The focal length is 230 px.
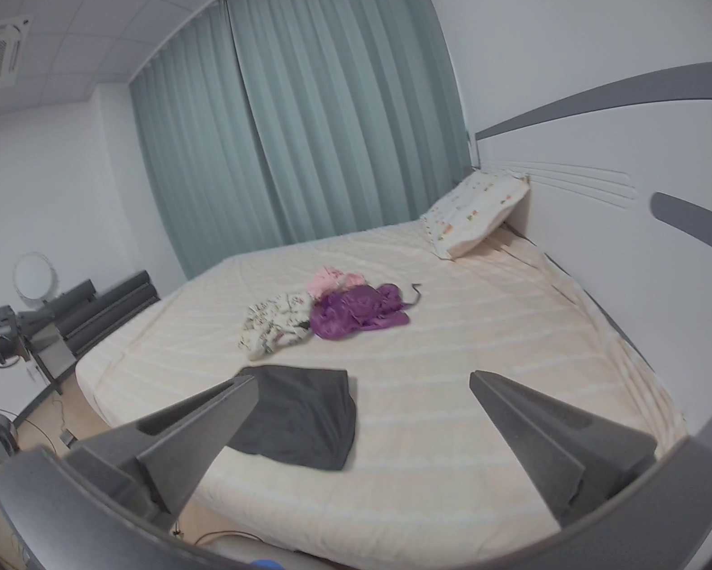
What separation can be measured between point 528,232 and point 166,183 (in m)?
3.225

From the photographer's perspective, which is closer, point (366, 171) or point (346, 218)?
point (366, 171)

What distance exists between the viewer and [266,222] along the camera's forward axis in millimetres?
1986

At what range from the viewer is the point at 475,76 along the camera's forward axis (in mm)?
817

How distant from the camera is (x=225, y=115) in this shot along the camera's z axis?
1.572 m

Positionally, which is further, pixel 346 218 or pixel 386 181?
pixel 346 218

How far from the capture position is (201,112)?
5.206 ft

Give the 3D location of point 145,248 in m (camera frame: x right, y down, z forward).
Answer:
(-2.444, -0.367, 2.123)

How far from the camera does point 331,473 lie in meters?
0.299

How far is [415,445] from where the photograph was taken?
0.310m

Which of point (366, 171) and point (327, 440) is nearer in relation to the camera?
point (327, 440)

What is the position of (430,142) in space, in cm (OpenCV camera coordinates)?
(53.2, -99.9, 143.7)

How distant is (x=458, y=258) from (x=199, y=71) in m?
2.686

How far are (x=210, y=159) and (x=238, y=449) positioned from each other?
7.786ft

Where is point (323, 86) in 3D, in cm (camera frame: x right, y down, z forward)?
(-24.3, -143.4, 134.2)

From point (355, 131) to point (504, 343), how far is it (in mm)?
1636

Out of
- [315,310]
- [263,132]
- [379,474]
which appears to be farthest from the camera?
[263,132]

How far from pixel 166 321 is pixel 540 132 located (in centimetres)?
166.2

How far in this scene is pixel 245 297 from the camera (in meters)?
0.987

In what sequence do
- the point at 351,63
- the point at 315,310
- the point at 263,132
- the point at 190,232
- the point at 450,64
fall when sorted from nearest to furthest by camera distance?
the point at 315,310 → the point at 450,64 → the point at 351,63 → the point at 263,132 → the point at 190,232

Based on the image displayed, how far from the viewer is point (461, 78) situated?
1.028 metres

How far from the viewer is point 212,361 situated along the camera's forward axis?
2.007 feet

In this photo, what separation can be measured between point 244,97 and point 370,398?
7.521 feet
